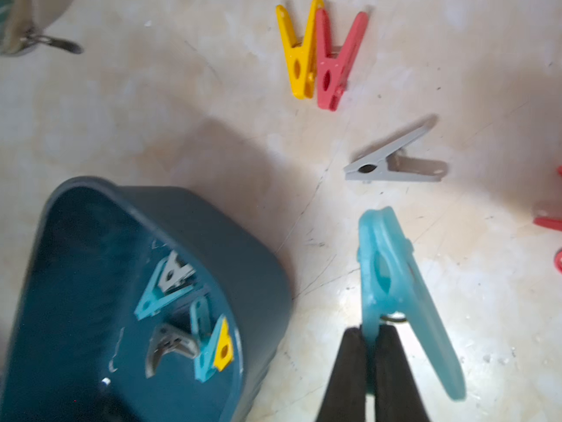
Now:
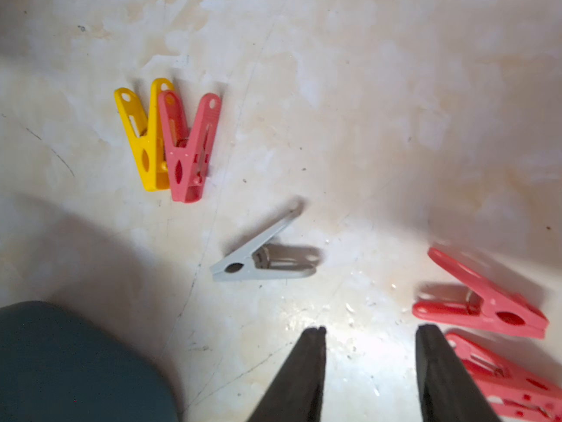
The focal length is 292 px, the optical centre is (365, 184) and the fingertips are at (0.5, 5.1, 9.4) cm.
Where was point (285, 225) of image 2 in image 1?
[417, 136]
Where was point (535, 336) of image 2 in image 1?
out of view
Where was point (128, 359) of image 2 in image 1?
[256, 243]
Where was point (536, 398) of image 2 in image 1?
out of view
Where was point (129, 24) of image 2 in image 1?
out of view
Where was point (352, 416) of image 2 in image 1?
[456, 319]
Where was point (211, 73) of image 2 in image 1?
out of view
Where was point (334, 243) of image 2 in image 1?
[459, 158]
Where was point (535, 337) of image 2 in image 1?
out of view
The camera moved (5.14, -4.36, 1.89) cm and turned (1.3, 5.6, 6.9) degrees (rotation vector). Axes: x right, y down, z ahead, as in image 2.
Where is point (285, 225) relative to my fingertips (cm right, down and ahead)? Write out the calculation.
In image 1: (417, 136)
Lens distortion: small
Corrected for the turn = (417, 136) rotated by (-1.3, -5.6, -6.9) degrees = (382, 139)
Shift in x = 382 − 285 = 97 px
Pixels from centre = 382 − 365 = 17 px
Depth = (focal length × move right − pixels from centre × move ahead) / shift = (292 × 5.14 − 17 × 1.89) / 97 = (1500.88 − 32.13) / 97 = 1468.75 / 97 = 15.1 cm
Right of the camera = (x − centre x) × depth / focal length = (285 − 365) × 15.1 / 292 = -4.1 cm
Down from the camera = (y − centre y) × depth / focal length = (225 − 184) × 15.1 / 292 = 2.1 cm
Offset = (right, down, depth) − fingertips = (-4.1, 2.1, 15.1) − (0.5, 5.1, 9.4) = (-4.6, -3.0, 5.7) cm
Between the fingers? no
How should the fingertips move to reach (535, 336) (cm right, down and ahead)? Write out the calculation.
In image 1: out of view, so can't triangulate
Estimated depth ≈ 12.3 cm
Right of the camera ≈ 7.1 cm
Down from the camera ≈ 6.0 cm
Offset = (right, down, depth) − fingertips = (7.1, 6.0, 12.3) − (0.5, 5.1, 9.4) = (6.6, 0.9, 2.9) cm
Between the fingers? no
